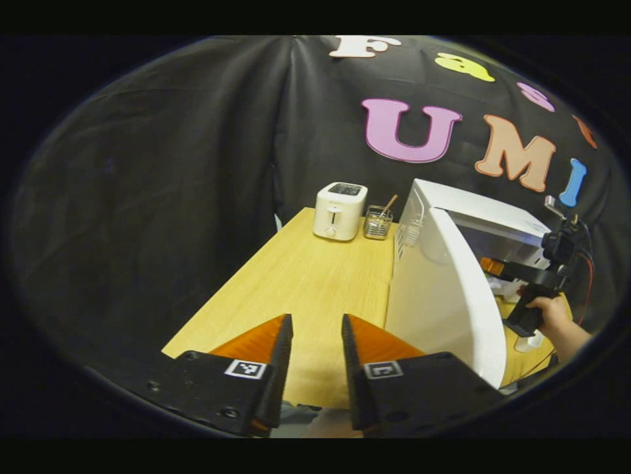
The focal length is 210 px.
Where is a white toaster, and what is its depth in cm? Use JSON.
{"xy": [338, 208], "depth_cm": 53.9}
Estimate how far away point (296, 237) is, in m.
0.591
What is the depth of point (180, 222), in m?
0.463
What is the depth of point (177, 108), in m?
0.313
